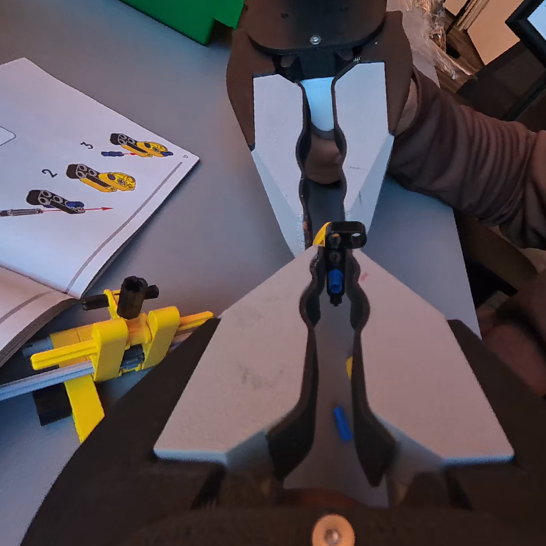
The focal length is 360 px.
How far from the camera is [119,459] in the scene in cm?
6.8

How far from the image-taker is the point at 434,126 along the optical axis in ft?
0.980

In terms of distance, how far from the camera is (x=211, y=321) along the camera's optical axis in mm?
98

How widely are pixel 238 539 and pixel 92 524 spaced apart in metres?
0.024

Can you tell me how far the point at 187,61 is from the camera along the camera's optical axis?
309mm

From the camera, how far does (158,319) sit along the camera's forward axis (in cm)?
12.9

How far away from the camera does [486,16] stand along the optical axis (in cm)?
449.2

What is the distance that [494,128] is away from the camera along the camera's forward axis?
0.331m

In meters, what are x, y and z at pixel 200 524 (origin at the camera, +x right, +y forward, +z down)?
(-0.009, 0.053, 0.035)

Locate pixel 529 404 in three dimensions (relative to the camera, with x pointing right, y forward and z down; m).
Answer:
(0.051, 0.064, 0.026)

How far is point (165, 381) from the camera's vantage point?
8.3 cm

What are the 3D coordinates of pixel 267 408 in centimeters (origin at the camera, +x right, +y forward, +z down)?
(0.0, 7.3, 2.7)

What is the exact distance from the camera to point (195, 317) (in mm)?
145
